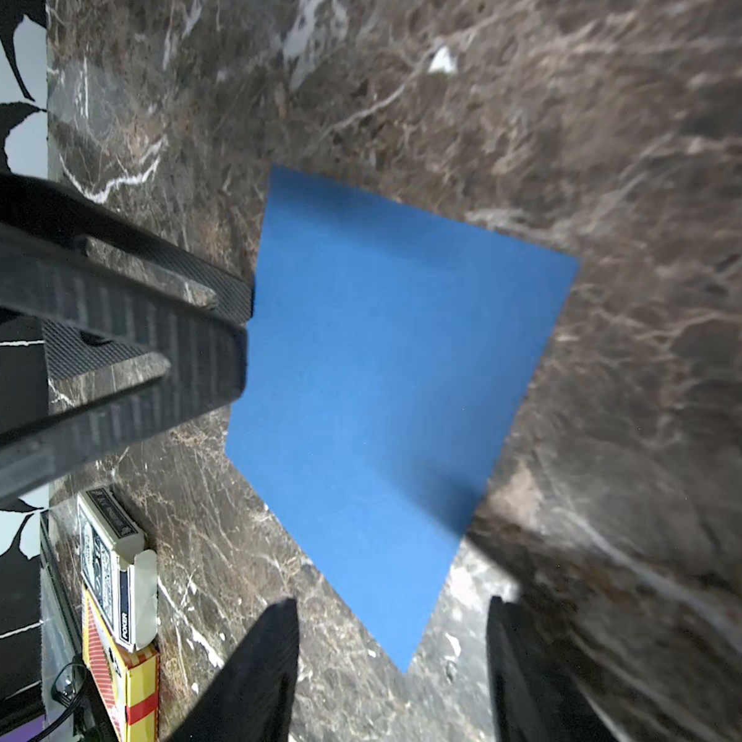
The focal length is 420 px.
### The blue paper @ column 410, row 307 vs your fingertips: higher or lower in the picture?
higher

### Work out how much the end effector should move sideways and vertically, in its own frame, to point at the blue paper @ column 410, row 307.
0.6 centimeters right, then 5.3 centimeters up

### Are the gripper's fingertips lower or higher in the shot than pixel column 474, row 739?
higher

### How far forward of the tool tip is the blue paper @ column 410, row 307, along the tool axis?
5.0 centimeters

